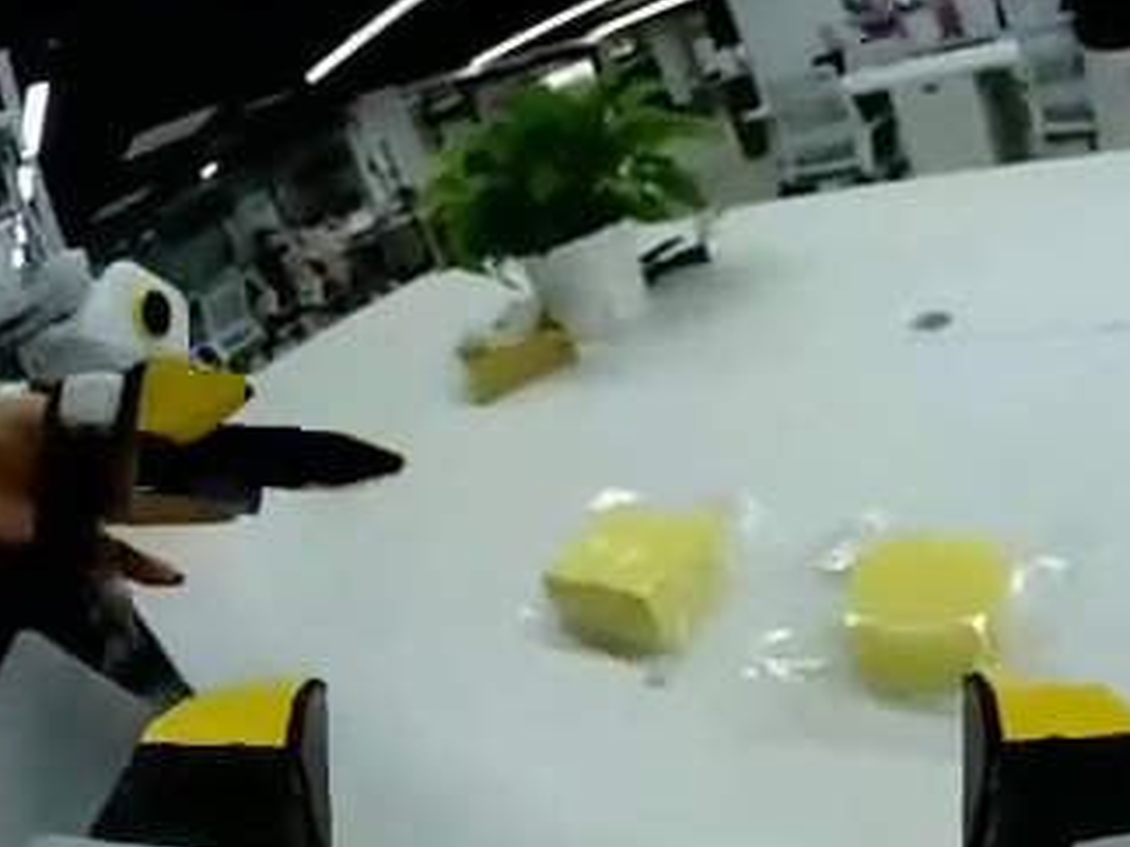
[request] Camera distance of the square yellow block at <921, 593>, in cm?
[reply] 29.8
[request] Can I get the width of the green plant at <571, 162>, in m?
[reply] 0.191
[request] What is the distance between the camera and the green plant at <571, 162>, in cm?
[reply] 84.8
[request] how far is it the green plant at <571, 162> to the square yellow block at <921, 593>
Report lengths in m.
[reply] 0.676
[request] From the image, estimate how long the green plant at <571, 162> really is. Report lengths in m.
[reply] 0.360
